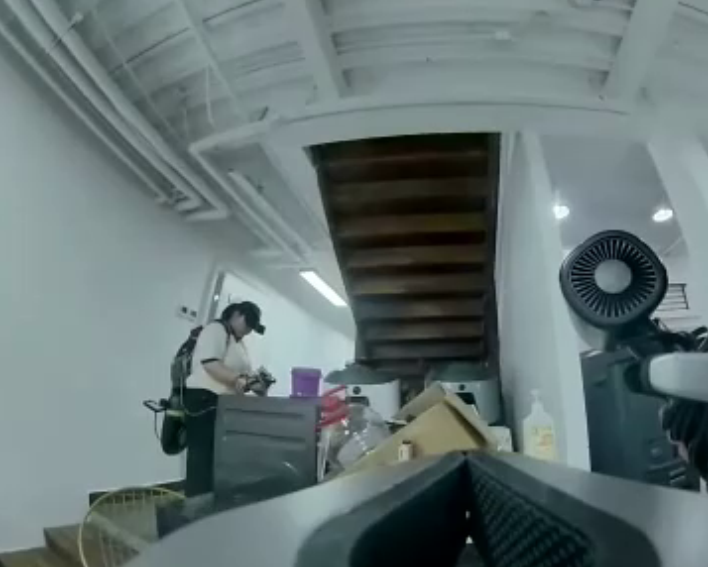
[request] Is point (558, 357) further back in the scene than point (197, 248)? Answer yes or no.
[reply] No
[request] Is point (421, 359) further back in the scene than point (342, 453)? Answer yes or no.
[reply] Yes
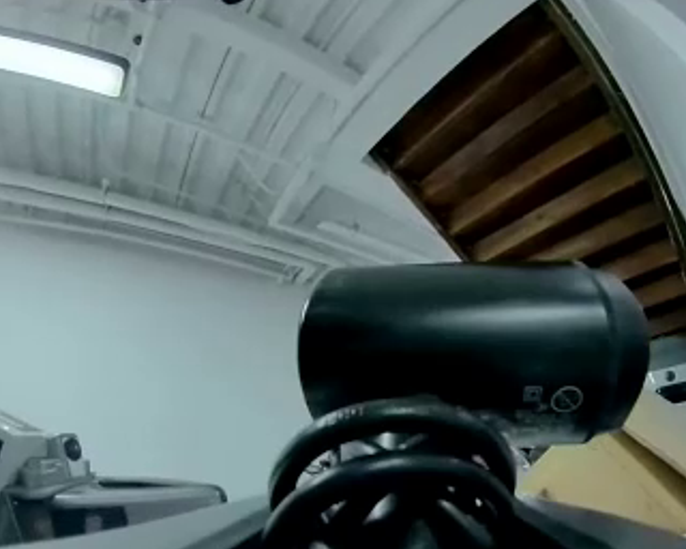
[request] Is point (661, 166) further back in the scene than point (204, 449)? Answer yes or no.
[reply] No
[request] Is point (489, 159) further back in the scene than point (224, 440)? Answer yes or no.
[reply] No
